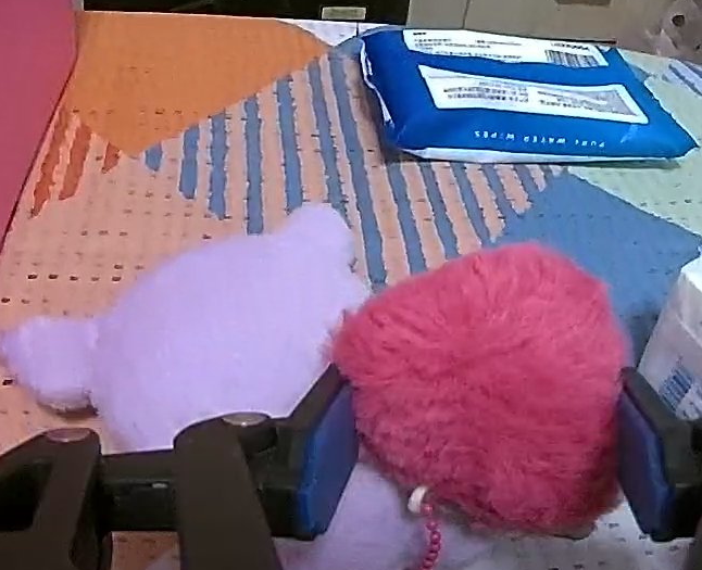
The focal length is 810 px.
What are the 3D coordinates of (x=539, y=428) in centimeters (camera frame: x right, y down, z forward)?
(3.1, 2.5, 13.3)

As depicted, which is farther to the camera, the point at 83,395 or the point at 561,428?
the point at 83,395

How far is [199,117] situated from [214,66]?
0.136 feet

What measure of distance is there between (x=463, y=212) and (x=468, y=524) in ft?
0.51

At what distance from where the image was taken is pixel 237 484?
9.0 centimetres

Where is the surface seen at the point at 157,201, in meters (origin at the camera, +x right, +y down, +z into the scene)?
(-0.066, -0.027, 0.267)

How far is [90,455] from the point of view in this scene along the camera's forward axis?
0.09 meters

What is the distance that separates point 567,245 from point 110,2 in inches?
26.25

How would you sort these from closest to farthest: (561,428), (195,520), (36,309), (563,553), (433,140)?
(195,520) → (561,428) → (563,553) → (36,309) → (433,140)

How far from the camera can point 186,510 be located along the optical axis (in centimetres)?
8.3

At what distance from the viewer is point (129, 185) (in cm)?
27.1

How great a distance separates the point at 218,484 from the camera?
0.09 metres

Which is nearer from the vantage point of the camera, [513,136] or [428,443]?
[428,443]

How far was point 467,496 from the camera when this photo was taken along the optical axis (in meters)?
0.14

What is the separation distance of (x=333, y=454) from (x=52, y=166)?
0.19 metres

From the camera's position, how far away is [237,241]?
20.7 cm

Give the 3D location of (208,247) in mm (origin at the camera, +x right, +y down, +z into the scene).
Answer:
(-37, -9, 205)

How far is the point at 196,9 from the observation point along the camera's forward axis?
794mm

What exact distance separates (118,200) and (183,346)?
0.331 ft

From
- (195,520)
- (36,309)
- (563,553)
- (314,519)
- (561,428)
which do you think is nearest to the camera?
(195,520)

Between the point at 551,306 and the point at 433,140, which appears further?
the point at 433,140

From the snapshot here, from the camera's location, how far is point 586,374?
0.13 meters

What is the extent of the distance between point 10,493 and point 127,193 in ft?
0.63
